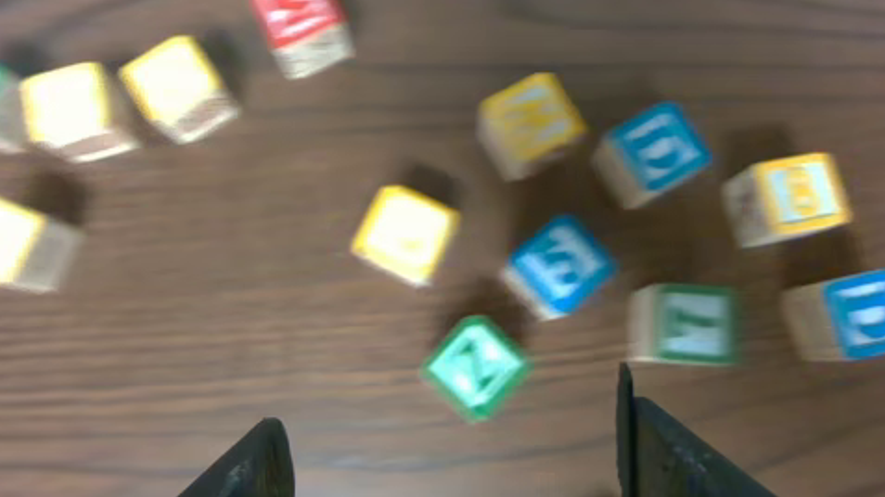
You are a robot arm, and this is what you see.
Operator: Suppose the picture is rotated 270 degrees counterclockwise. Is the red-edged block at column 299, row 12 then in the top or bottom half?
Robot: top
Operator: Suppose a light puff of air blows the red-edged block at column 299, row 12 slightly toward the camera's right. Do the red-edged block at column 299, row 12 and the green-edged block at column 475, row 368 end up further apart or closer together?
Robot: closer together
Operator: Ranking the objects by how close they appear to the image's bottom edge, closest first, does the green-edged block at column 475, row 368 rank above the yellow block at column 410, row 225?
Robot: yes
Operator: If this photo were flipped upside down, would the green-edged block at column 475, row 368 appear below the red-edged block at column 299, row 12?
Robot: no
